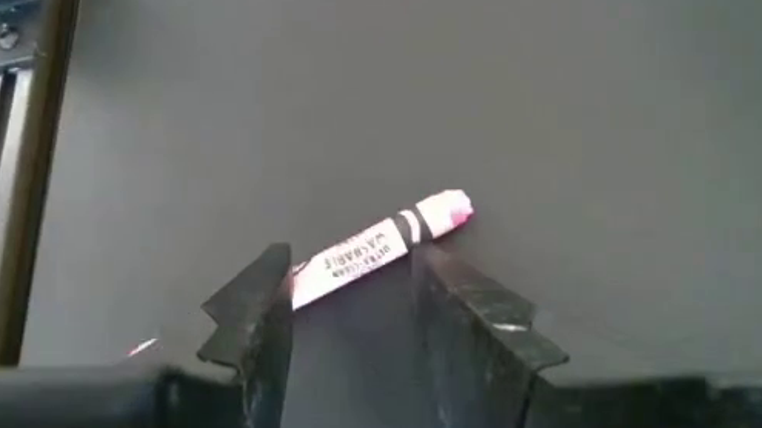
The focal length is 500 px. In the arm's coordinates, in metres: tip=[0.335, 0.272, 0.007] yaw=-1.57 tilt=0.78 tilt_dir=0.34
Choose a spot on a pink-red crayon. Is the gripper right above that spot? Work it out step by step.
Pink-red crayon: pixel (376, 254)
Where the gripper would land: (364, 274)
Gap right in the picture: about 0.003 m
Gap up in the picture: about 0.005 m
Picture right, in the arm's axes = (cos(yaw), sin(yaw)) = (cos(-1.57), sin(-1.57)) = (0.001, -1.000)
Picture up, in the arm's axes = (-sin(yaw), cos(yaw)) = (1.000, 0.001)
Move = gap right * picture right + gap up * picture up = 0.003 * (0.001, -1.000) + 0.005 * (1.000, 0.001) = (0.005, -0.003) m
Target = tip + move = (0.335, 0.272) + (0.005, -0.003) = (0.340, 0.269) m
Distance to move = sqrt(0.005^2 + (-0.003)^2) = 0.006 m
Lined up (within 0.02 m)? 0.006 < 0.02, so yes
